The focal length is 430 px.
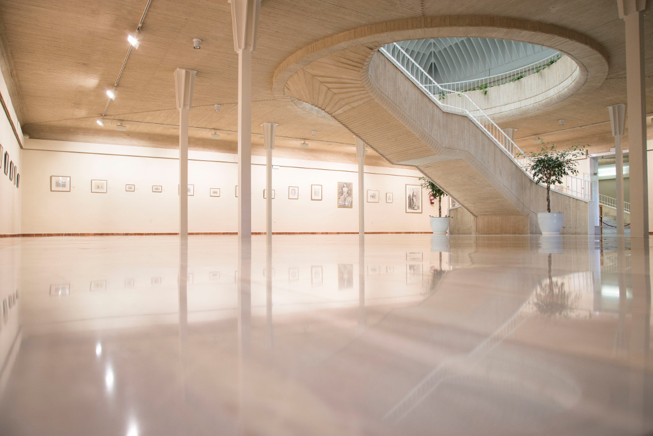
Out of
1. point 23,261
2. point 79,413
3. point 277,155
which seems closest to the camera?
point 79,413

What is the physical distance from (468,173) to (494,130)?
4306 millimetres

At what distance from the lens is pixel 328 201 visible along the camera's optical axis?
25797 millimetres

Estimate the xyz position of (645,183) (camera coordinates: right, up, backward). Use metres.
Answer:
(6.18, 0.67, -8.31)

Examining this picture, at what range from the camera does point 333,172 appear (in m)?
26.1

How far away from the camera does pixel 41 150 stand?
63.9 feet

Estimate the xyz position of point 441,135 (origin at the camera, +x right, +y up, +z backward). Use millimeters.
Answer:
(3522, 2536, -13117)

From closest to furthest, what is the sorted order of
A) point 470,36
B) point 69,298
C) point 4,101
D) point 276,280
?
point 69,298 → point 276,280 → point 470,36 → point 4,101

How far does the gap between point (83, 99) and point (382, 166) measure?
17481 mm

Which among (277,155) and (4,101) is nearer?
(4,101)

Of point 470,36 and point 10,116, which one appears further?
point 10,116

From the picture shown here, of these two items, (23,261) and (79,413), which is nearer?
(79,413)

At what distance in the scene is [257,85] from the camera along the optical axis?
13961 mm

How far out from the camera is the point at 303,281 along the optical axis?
161cm

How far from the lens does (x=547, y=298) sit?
105 cm

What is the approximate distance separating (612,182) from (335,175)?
21494 millimetres

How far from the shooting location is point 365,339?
0.64m

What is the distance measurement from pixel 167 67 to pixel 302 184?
12878 millimetres

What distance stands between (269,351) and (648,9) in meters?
10.7

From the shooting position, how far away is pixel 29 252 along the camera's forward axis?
429 cm

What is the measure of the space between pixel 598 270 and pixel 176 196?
21810 millimetres

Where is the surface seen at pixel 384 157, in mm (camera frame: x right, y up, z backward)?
(2008, 2063, -14758)

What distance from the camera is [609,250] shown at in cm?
412
